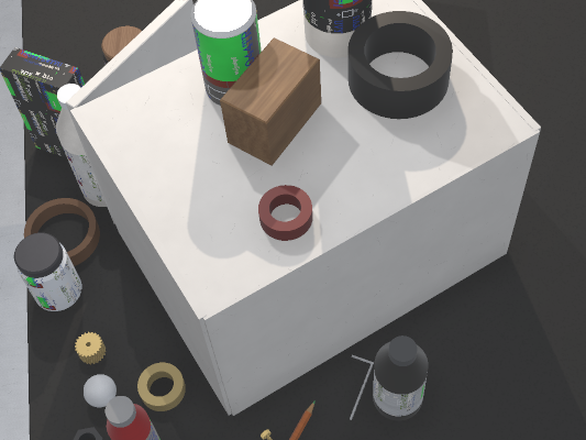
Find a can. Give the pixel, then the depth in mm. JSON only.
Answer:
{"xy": [224, 39], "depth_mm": 971}

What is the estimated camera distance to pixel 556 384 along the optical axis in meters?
1.17

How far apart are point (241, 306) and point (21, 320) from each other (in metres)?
1.09

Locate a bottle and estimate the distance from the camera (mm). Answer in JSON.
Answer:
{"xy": [399, 378], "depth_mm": 1066}

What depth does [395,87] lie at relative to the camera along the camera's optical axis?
1015 mm

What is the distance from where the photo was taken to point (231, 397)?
1125 millimetres

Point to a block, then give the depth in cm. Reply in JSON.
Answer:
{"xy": [272, 100], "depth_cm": 97.9}

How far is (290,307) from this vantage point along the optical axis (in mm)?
1028

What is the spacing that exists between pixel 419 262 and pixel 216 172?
0.865 ft

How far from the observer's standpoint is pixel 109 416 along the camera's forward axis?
1.03 m

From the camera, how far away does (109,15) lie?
150.9 centimetres

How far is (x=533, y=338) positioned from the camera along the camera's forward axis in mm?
1202

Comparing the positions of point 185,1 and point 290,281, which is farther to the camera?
point 185,1

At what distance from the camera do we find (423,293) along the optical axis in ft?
3.96

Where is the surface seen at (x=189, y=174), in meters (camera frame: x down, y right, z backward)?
(-0.048, -0.108, -1.030)

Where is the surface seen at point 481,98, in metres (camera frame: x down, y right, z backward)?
(-0.132, 0.204, -1.062)

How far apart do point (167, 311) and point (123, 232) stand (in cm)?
11.4

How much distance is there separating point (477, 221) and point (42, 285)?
1.711 feet

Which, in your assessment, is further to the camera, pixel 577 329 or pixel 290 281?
pixel 577 329
